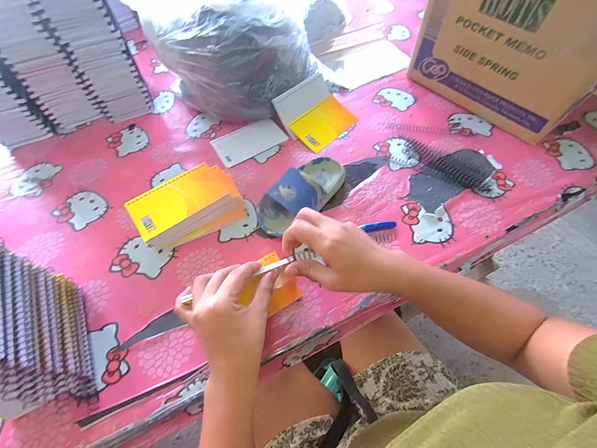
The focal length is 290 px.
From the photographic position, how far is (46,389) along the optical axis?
10.95 inches

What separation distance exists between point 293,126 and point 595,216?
5.723 feet

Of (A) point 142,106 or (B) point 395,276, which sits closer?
(B) point 395,276

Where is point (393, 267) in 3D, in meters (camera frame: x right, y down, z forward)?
(0.101, 0.046, 0.307)

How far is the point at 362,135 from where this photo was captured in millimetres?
566

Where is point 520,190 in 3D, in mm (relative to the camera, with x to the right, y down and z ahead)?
(370, -55, 481)

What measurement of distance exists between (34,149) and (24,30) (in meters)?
0.210

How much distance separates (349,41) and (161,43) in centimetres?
54.7

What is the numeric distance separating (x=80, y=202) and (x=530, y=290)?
1632 mm

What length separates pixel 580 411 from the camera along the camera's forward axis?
7.17 inches

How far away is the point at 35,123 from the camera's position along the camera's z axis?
1.828ft

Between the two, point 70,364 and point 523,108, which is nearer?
point 70,364

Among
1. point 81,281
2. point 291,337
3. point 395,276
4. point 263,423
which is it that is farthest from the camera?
point 263,423

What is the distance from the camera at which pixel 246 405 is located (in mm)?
263

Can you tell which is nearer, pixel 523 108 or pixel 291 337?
pixel 291 337

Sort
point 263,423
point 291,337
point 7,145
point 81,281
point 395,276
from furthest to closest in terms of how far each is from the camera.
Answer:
point 7,145 > point 263,423 > point 81,281 > point 291,337 > point 395,276

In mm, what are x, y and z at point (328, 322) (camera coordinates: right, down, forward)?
(39, 130, 380)

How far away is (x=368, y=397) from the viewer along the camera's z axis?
481 millimetres

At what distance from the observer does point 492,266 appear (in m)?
1.094

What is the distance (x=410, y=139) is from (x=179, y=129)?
18.20 inches

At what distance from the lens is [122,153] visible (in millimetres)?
557

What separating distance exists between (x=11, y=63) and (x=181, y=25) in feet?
0.973

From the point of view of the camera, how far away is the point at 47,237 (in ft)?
1.509
